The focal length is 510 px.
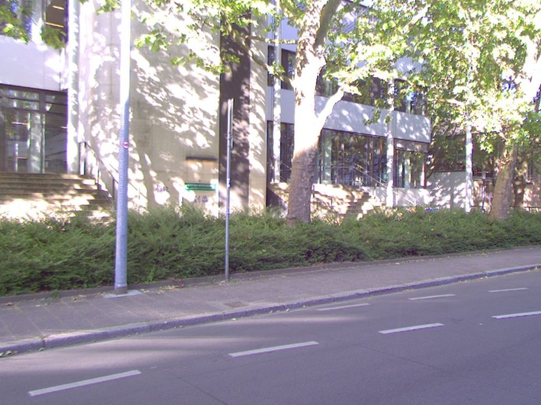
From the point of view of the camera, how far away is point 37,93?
20.4 metres

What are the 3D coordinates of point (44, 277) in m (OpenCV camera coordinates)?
(-3.37, 1.08, 7.76)

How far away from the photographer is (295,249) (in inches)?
416

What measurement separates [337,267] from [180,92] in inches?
379

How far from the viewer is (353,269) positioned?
10919mm

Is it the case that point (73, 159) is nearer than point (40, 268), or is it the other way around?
point (40, 268)

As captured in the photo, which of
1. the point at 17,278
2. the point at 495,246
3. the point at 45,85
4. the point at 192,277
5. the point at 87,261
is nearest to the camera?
the point at 17,278

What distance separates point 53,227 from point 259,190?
11141 mm

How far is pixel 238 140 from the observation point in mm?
19233

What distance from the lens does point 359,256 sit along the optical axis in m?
11.9

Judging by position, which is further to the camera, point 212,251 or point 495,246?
point 495,246

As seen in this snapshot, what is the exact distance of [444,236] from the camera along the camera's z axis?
46.2 ft

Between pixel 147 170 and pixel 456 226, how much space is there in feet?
32.8

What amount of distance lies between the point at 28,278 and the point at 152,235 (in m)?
2.28

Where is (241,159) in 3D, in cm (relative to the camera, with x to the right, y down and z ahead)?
(-108, -157, 1927)

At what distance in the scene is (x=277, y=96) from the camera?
21.5m

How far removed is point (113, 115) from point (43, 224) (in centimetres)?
847

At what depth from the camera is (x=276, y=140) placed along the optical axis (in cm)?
2148

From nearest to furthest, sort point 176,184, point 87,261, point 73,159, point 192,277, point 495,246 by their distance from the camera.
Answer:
1. point 87,261
2. point 192,277
3. point 495,246
4. point 73,159
5. point 176,184

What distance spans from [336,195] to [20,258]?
51.8 ft

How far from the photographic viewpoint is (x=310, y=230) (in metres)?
11.3

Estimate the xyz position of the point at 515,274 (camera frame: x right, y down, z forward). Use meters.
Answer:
(5.60, 1.58, 11.30)

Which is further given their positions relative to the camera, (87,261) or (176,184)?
(176,184)
